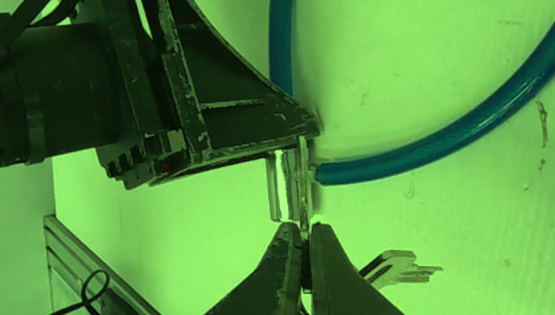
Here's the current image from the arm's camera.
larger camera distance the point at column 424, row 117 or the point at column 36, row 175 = the point at column 36, row 175
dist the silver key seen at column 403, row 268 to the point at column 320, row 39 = 126 mm
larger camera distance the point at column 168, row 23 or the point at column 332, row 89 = the point at column 332, row 89
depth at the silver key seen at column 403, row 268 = 271 mm
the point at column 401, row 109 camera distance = 262 mm
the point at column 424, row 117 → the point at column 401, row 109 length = 14 mm
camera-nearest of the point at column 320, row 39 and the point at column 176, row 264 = the point at column 320, row 39
